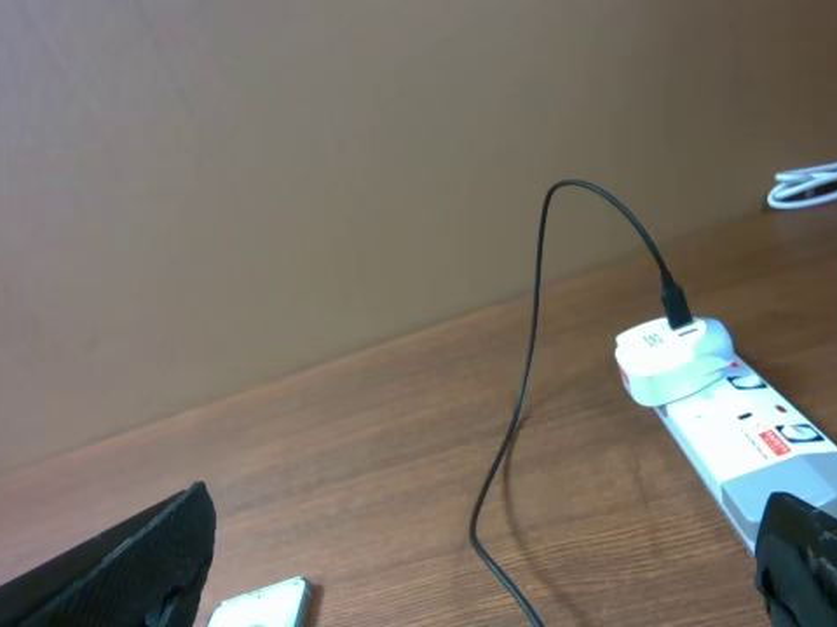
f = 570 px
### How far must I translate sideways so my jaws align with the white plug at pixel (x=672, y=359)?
The side offset from the fingertips to the white plug at pixel (x=672, y=359) works out to 11.0 centimetres right.

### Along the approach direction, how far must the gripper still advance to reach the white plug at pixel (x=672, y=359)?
Along the gripper's pointing direction, the white plug at pixel (x=672, y=359) lies ahead of the fingertips by 22.6 centimetres.

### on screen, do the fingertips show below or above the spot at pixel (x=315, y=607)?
The fingertips appear above the spot at pixel (x=315, y=607) in the picture.

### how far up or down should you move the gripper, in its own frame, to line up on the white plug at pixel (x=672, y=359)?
The TCP, moving up or down in the gripper frame to center on the white plug at pixel (x=672, y=359), needs to go 9.5 centimetres down.

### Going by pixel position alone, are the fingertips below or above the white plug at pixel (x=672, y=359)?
The fingertips appear below the white plug at pixel (x=672, y=359) in the photo.

